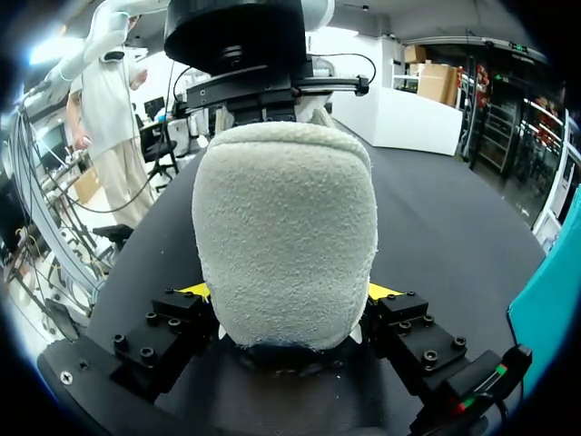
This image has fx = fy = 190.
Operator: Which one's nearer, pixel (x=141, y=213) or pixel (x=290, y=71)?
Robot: pixel (x=290, y=71)
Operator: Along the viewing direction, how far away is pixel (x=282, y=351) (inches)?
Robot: 2.4
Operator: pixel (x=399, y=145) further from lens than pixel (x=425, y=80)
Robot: nope
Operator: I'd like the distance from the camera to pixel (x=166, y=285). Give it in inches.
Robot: 5.2
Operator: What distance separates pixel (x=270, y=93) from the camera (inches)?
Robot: 4.8
